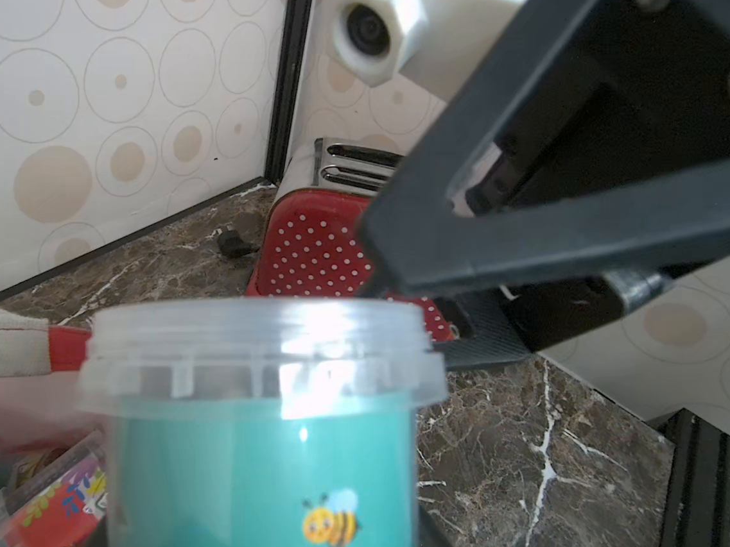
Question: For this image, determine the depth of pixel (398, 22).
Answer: Roughly 15.0 centimetres.

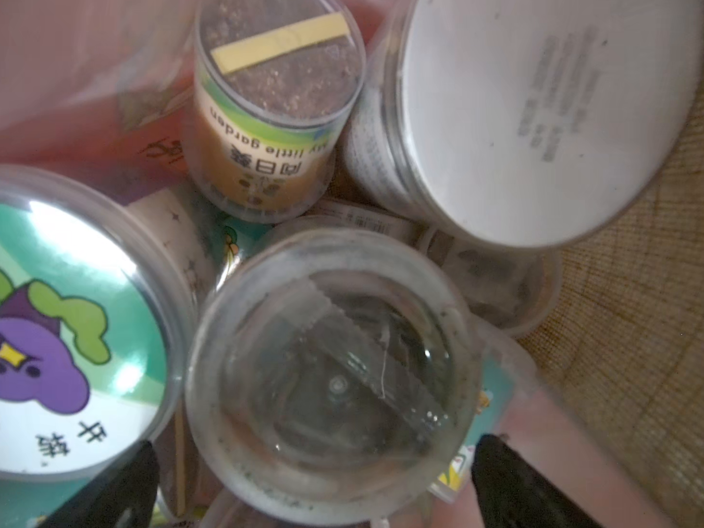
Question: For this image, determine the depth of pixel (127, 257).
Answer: Roughly 7.5 centimetres.

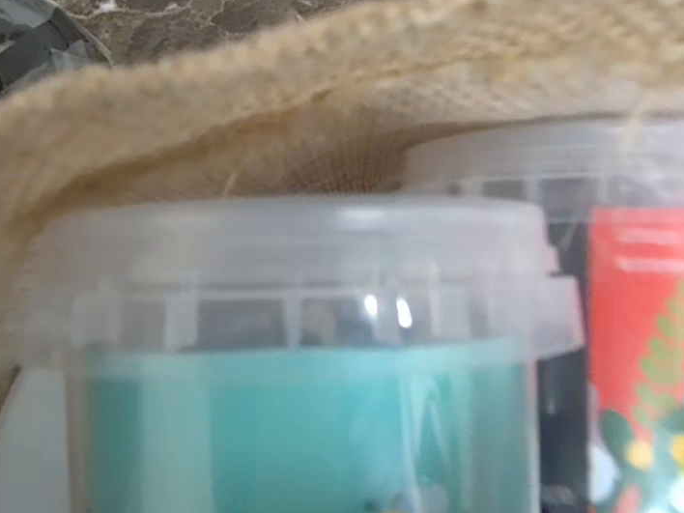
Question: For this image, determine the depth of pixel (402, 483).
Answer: Roughly 6.6 centimetres.

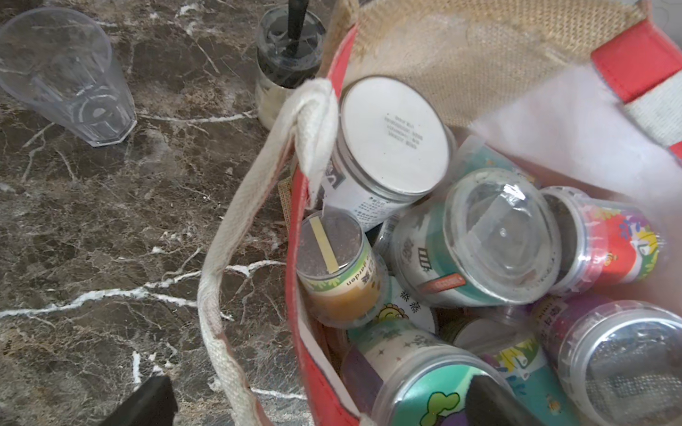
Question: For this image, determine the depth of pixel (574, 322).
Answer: Roughly 19.5 centimetres.

